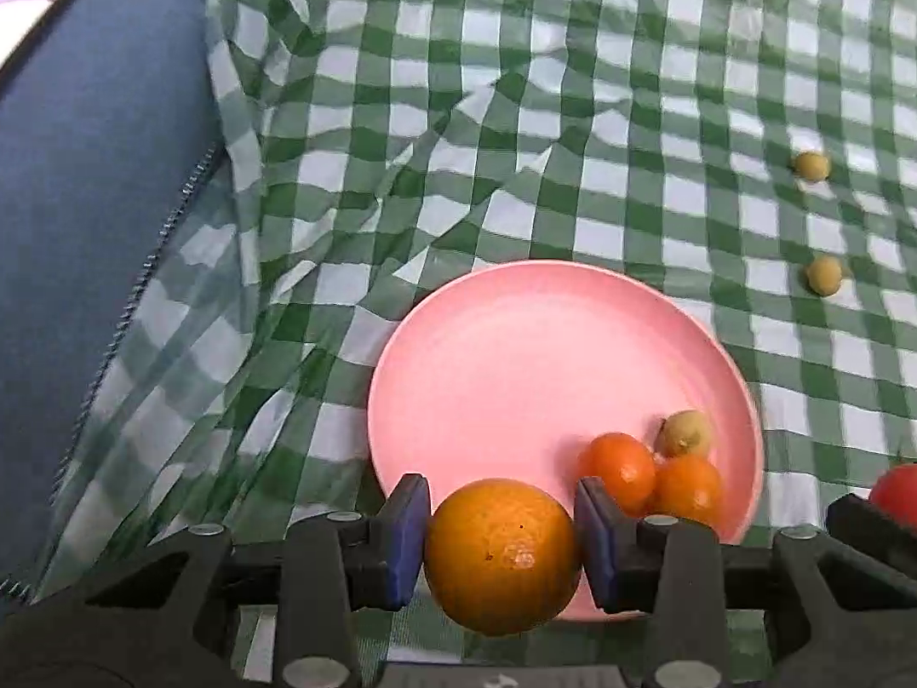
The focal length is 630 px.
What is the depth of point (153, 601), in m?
0.076
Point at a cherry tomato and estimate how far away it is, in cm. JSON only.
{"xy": [916, 495], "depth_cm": 15.4}
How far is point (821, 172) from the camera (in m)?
0.475
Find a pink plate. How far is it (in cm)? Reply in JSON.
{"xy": [533, 357], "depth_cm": 34.3}
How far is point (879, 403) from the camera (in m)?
0.362
